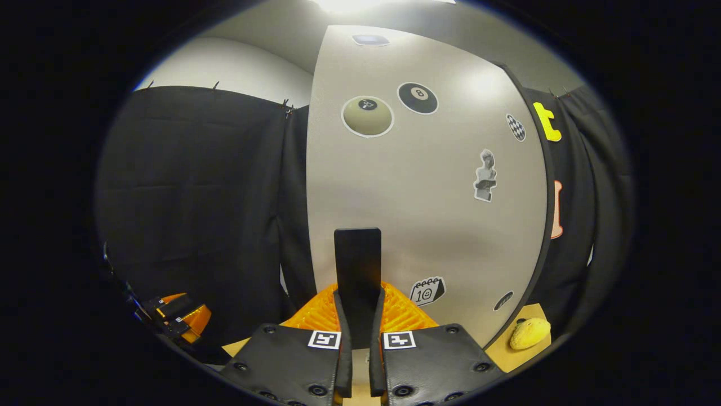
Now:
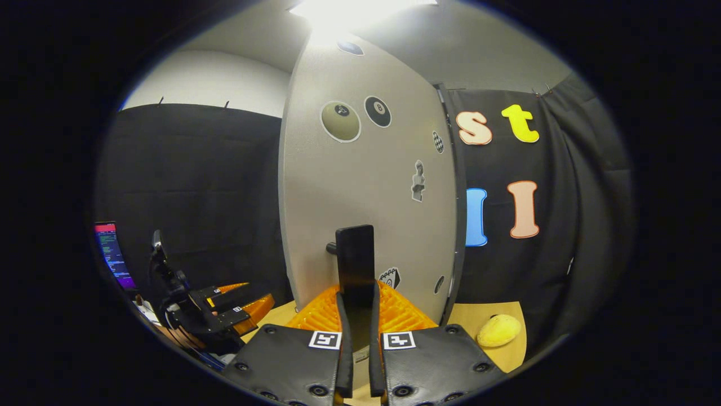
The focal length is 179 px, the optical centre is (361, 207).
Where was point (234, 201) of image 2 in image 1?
[218, 195]
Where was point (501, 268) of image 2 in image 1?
hidden
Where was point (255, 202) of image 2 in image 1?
[241, 197]
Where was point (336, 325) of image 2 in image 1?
on the gripper
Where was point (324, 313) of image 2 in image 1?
on the gripper
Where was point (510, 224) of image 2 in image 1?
hidden
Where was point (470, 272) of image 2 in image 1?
hidden
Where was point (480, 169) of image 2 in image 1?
hidden
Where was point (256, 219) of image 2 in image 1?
[242, 215]
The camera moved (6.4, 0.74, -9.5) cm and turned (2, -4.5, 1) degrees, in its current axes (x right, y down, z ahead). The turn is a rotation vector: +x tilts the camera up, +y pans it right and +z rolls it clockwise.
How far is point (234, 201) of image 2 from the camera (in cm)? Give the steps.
Same point in image 1: (218, 195)
Lens distortion: too large to triangulate
Depth: about 73.7 cm
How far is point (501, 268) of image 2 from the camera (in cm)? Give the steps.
Same point in image 1: hidden, so can't triangulate
Depth: about 61.1 cm
